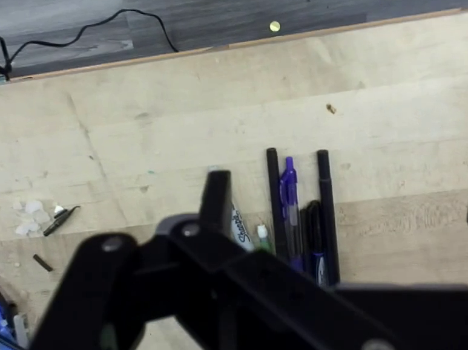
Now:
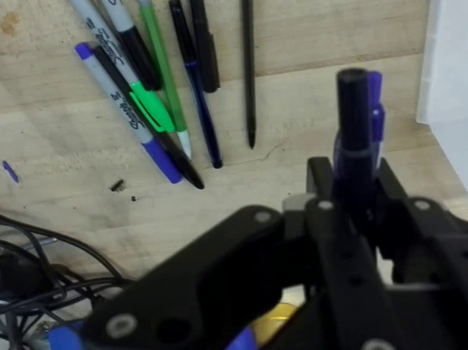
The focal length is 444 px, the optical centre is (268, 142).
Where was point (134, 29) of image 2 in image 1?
hidden
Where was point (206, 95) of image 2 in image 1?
hidden
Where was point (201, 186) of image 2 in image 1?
out of view
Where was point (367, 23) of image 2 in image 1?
[452, 259]
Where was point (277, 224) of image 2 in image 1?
on the gripper
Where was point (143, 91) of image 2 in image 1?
hidden
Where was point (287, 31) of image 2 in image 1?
[381, 263]
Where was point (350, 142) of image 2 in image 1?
moved
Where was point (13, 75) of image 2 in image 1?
hidden
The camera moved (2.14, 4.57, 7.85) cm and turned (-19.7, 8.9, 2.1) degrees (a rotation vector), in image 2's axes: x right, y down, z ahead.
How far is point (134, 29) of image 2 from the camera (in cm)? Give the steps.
Match in image 1: hidden, so can't triangulate
Estimated depth ≈ 30.2 cm
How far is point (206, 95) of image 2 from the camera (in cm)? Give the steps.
Match in image 1: hidden, so can't triangulate
Estimated depth ≈ 34.5 cm
